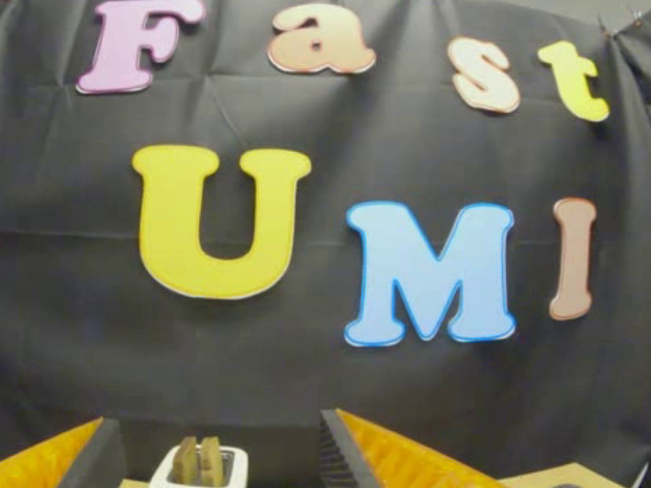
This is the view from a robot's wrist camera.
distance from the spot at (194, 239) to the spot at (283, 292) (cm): 21
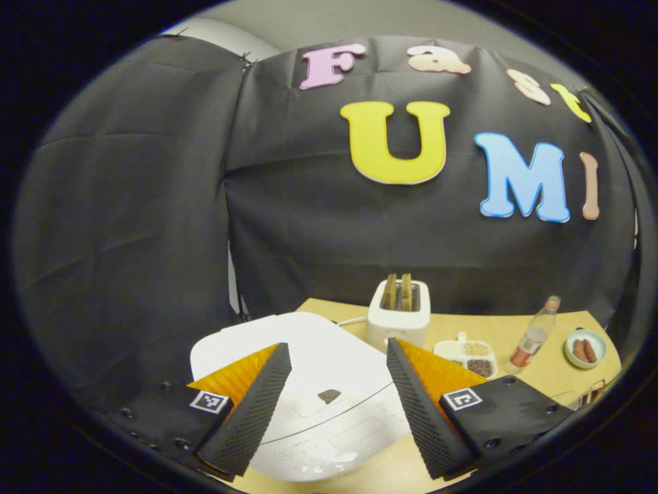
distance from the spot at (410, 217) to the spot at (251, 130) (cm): 75
